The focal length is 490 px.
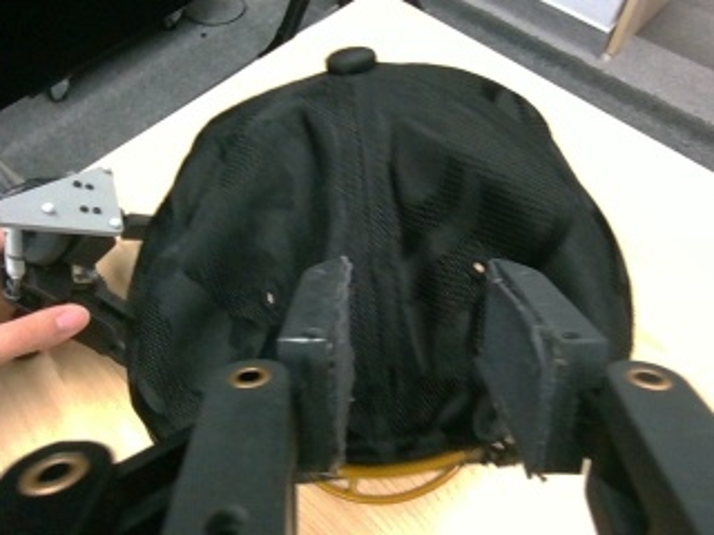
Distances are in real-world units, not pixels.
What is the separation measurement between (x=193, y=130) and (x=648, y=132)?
3.930 ft

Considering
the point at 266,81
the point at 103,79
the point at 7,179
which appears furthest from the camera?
the point at 103,79

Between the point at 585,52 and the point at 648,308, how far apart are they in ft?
4.226

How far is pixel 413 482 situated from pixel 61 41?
1403 millimetres

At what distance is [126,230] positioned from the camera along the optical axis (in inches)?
15.31

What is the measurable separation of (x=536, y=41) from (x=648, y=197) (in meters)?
1.209

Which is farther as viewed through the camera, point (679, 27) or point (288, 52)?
point (679, 27)

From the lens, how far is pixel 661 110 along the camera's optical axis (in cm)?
126.4

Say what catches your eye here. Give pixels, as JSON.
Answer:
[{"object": "yellow ring", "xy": [396, 473]}, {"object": "cap", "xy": [384, 190]}]

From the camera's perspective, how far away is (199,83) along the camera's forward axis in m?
1.432

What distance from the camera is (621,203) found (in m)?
0.423

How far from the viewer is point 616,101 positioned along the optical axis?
1.293 metres

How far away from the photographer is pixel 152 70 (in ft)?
4.817

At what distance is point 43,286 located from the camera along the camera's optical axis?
30.3 cm

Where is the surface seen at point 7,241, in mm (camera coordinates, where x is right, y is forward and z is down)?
(-204, 290, -15)

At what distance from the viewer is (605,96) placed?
1.302 metres

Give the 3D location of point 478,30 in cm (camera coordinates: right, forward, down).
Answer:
(37.5, 147.5, -73.3)

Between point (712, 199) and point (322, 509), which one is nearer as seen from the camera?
point (322, 509)
